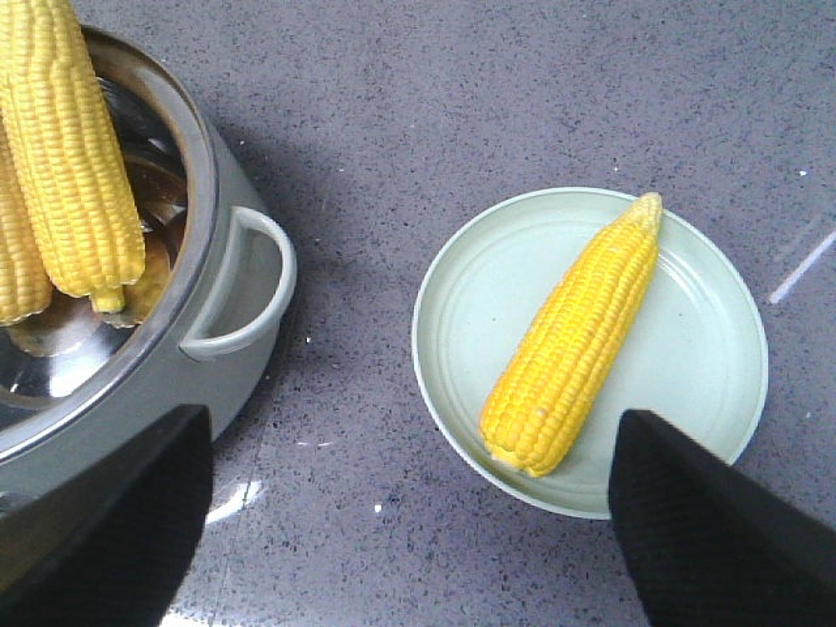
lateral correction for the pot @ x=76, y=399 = left
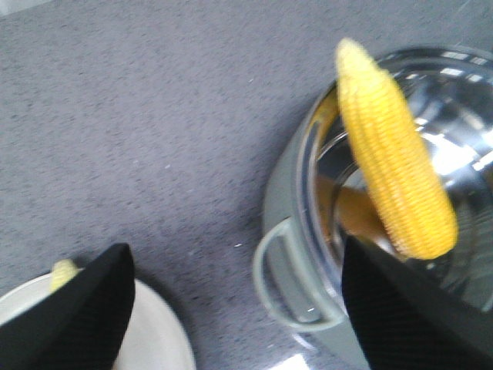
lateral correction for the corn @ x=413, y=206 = right
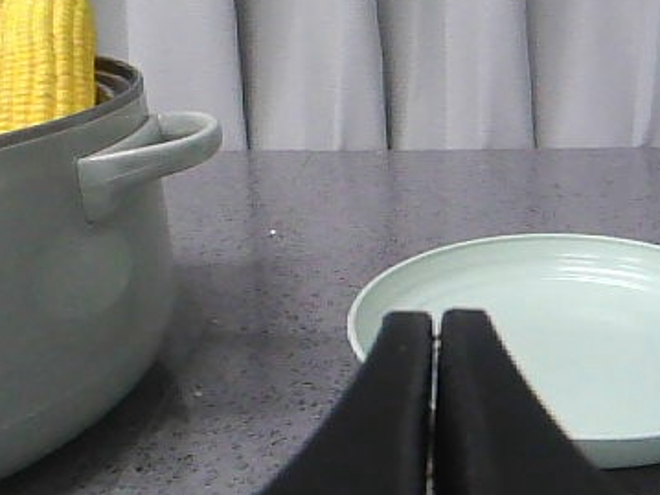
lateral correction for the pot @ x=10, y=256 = left
